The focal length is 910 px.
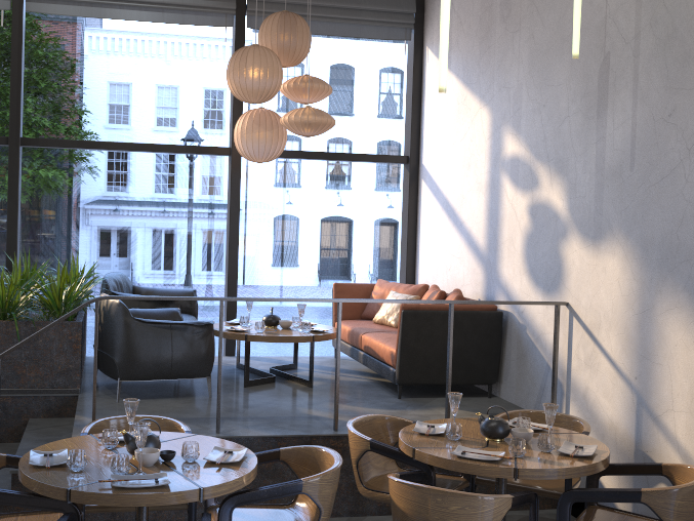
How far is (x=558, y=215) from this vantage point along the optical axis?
253 inches

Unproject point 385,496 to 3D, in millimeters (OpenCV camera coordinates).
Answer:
(208, 1274, 4951)

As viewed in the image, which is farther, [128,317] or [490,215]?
[490,215]

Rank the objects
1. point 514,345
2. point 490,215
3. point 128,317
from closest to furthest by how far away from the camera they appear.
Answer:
point 128,317 < point 514,345 < point 490,215

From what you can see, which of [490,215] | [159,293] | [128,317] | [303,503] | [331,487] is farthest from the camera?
[159,293]

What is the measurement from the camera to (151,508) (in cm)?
458

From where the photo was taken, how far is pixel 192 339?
6659 mm

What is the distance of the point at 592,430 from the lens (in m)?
5.94

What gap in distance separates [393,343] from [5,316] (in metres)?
2.99

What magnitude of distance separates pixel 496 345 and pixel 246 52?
3.05 m

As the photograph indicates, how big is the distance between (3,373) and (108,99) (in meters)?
19.5

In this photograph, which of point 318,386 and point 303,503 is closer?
point 303,503

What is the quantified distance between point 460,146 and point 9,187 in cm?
415

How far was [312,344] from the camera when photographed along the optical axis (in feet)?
24.1

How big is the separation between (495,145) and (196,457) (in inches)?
165

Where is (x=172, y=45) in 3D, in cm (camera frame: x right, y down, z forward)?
(-490, -604, 2525)

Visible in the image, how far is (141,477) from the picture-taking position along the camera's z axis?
391cm

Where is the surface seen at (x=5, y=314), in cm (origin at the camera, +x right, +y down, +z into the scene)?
(-252, 40, 661)

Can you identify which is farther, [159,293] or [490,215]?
[159,293]

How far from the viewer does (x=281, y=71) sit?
7.38 m

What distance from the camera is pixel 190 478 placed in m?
3.96

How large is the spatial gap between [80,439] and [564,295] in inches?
134

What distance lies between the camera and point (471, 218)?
7920 millimetres
